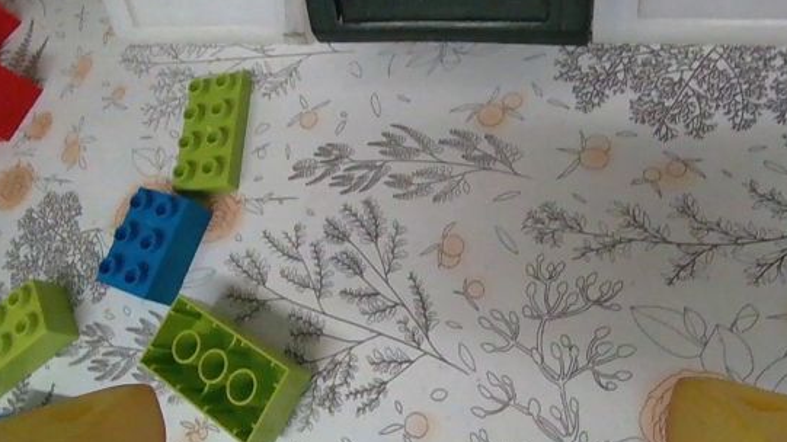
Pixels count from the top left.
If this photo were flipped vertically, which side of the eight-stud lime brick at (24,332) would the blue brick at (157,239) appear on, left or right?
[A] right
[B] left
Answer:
[A]
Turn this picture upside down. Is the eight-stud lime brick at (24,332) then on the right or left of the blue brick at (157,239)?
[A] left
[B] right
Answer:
[B]
